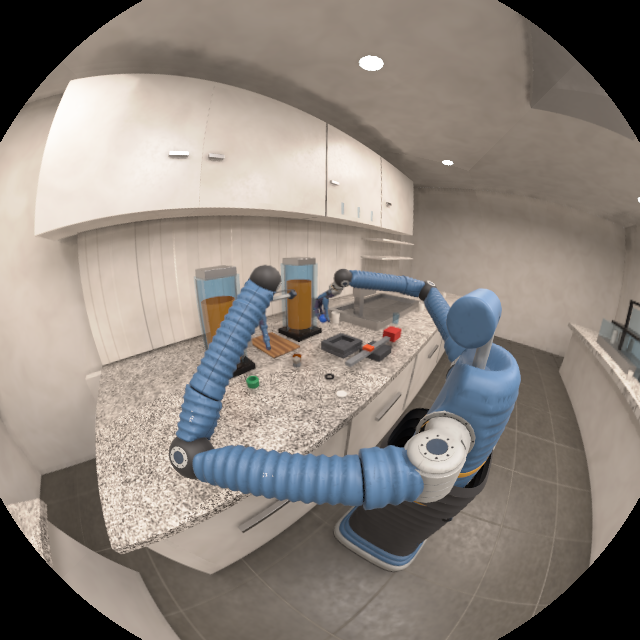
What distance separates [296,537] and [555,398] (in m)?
3.70

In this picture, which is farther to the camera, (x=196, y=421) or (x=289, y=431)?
(x=289, y=431)

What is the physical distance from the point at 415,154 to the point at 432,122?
108.9cm

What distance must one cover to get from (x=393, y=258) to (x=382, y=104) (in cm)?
218.7

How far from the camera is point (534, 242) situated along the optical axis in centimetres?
284.2

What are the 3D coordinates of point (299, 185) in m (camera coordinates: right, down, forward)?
(-0.173, -1.135, 1.618)

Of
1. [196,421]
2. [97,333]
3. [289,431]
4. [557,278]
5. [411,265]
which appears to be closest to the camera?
[196,421]

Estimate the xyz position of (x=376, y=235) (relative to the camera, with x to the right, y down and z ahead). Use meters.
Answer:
(0.912, -1.364, 3.302)

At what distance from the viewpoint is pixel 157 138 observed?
730 mm

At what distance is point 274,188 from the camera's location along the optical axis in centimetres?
146.3

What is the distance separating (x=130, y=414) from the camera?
0.75m

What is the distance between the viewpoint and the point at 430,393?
93.03 inches

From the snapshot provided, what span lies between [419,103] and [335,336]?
2473mm

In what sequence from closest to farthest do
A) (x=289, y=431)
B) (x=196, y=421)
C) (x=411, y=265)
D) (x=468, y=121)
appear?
(x=196, y=421), (x=289, y=431), (x=468, y=121), (x=411, y=265)

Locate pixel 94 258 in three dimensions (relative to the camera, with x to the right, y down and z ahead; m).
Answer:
(-1.518, -0.414, 0.881)

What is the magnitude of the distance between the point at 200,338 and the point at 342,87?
8.674ft

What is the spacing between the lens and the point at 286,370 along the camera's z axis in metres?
1.27

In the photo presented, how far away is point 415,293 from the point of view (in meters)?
1.06

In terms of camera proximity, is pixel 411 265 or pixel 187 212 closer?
pixel 187 212

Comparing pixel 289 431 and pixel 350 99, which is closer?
pixel 289 431

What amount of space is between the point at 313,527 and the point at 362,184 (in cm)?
324.2

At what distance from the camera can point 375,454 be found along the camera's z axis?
13.50 inches

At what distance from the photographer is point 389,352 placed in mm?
1460
